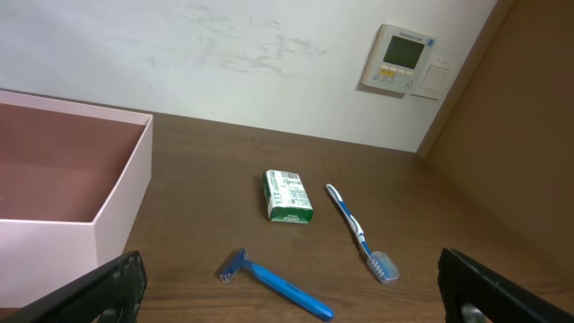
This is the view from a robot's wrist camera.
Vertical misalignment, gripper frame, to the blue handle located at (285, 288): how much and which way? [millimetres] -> down: 160 mm
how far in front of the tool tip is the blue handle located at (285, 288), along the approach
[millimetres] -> 134 mm
